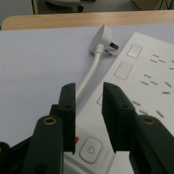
Teleop here, how wide is the round power button at (91, 151) so I can set the jaws? Reply in plain English. Around 14mm, I'd say.
Out of the round power button at (91, 151) and the white plug at (104, 40), which is closer in? Reply in plain English. That's the round power button.
